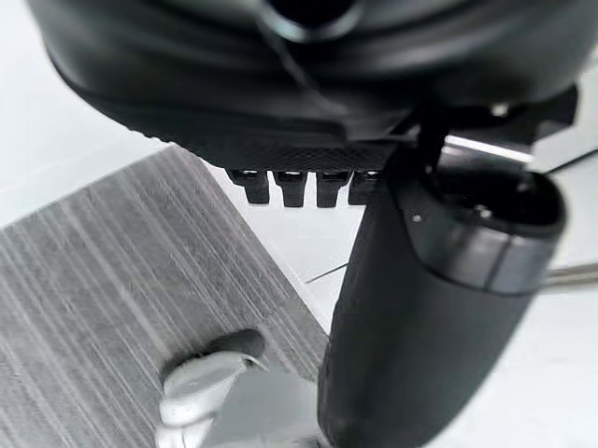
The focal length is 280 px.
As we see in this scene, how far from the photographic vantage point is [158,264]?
1.879 ft

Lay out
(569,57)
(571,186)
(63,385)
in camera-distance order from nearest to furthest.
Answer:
(569,57)
(571,186)
(63,385)

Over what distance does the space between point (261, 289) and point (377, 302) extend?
1.901 ft

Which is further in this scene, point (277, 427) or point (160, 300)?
point (160, 300)

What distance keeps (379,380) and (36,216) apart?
735 millimetres

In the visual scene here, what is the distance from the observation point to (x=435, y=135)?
0.168 feet

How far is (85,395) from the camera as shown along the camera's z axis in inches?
19.73

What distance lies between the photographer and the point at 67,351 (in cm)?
50.7

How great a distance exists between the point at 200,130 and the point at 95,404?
662 millimetres

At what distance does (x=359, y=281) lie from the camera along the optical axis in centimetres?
6.6

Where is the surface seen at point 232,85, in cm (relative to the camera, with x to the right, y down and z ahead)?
(-1.3, -2.5, 4.6)

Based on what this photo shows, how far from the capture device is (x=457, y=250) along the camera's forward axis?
0.047 meters

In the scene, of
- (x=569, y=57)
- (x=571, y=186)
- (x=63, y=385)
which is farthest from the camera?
(x=63, y=385)

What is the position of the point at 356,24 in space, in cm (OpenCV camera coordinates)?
(0.6, -2.9, 3.8)

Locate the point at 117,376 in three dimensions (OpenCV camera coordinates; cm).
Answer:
(-35.8, 25.5, 51.8)

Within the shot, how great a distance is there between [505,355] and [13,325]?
734 millimetres

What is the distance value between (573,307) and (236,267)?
560 mm

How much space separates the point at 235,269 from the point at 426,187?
59.6 cm

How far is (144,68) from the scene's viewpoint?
0.145ft

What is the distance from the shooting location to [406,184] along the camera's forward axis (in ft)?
0.174

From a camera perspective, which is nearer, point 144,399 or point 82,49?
point 82,49

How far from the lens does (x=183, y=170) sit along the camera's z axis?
0.631m

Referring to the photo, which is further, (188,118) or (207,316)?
(207,316)
